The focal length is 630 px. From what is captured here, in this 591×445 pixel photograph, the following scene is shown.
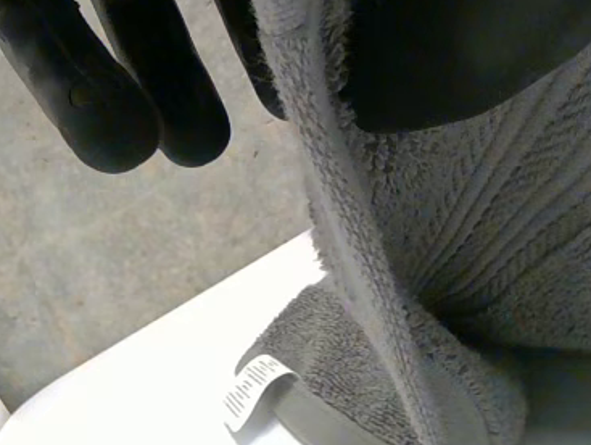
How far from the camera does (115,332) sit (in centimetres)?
67.7

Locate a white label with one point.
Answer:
[248,389]

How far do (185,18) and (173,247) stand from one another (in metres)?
0.239

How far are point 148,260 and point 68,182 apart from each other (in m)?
0.115

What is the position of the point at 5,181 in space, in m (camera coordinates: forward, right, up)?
(0.639, -0.295, 0.042)

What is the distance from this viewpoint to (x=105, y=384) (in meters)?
0.588

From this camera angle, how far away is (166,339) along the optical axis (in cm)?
60.6

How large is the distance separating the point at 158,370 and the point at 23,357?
204 millimetres

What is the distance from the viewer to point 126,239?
0.665 meters

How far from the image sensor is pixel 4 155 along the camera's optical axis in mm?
635

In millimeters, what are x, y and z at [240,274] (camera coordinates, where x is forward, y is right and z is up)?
(665, -57, -53)

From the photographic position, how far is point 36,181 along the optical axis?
643mm

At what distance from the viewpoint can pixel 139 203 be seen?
2.168 ft

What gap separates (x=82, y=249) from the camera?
0.660m
